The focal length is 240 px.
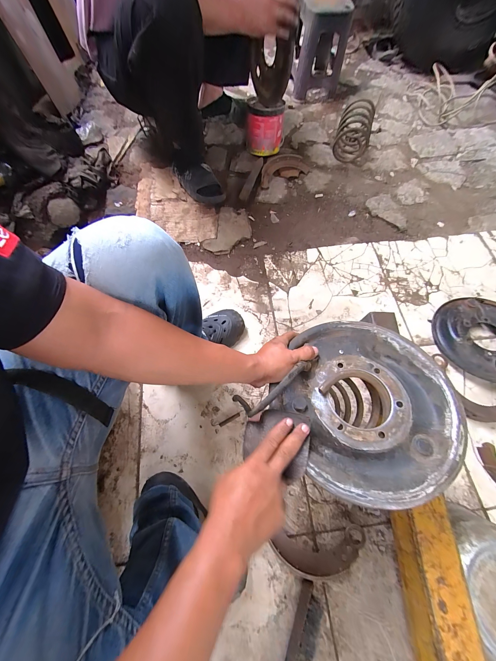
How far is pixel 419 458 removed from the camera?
34.2 cm

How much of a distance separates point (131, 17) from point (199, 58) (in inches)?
5.81

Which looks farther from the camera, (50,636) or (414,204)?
(414,204)

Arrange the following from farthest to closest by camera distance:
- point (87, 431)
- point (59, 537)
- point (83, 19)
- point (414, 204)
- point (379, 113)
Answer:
point (379, 113), point (414, 204), point (83, 19), point (87, 431), point (59, 537)

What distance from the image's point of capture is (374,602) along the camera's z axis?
51.0cm

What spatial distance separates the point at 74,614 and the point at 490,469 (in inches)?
32.47

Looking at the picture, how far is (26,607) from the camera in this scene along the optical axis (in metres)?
0.21

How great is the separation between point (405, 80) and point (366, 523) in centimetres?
188.1

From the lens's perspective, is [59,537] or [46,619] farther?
[59,537]

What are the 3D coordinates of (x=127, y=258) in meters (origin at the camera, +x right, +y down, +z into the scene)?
(-0.134, -0.080, 0.258)

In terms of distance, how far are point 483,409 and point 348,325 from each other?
511 millimetres

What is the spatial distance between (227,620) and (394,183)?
1.42m

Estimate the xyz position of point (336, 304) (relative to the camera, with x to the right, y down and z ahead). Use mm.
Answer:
(278, -85, 772)

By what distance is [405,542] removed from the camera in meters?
0.44

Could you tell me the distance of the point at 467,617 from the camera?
382 millimetres

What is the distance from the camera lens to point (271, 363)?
37.3 centimetres

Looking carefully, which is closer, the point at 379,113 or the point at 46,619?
the point at 46,619

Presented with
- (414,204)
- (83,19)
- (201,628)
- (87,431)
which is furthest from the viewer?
(414,204)

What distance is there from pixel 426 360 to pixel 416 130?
1282 millimetres

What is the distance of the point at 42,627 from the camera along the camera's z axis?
0.21 m

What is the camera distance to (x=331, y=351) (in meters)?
0.42

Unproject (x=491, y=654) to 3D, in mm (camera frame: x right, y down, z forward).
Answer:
(382, 511, 395)

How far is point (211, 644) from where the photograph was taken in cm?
18.5
